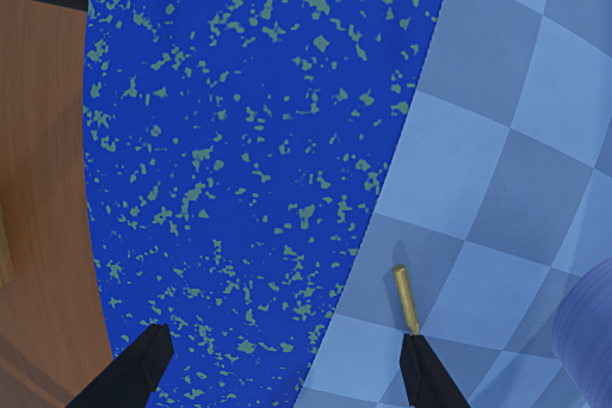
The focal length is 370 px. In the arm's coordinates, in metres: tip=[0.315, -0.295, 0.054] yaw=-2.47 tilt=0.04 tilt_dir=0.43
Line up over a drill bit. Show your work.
Drill bit: at (406, 297)
Where the gripper would land: (297, 277)
Offset right in the picture: about 0.047 m
Offset up in the picture: about -0.005 m
Picture right, in the arm's axes = (cos(yaw), sin(yaw)) = (cos(-2.47), sin(-2.47)) = (-0.783, -0.622)
Picture up, in the arm's axes = (-sin(yaw), cos(yaw)) = (0.622, -0.783)
Move = offset right * picture right + offset up * picture up = 0.047 * (-0.783, -0.622) + (-0.005) * (0.622, -0.783) = (-0.040, -0.025) m
Target = tip + move = (0.315, -0.295) + (-0.040, -0.025) = (0.275, -0.320) m
Distance to move = sqrt((-0.040)^2 + (-0.025)^2) = 0.047 m
Already lined up (within 0.02 m)? 0.047 >= 0.02, so no
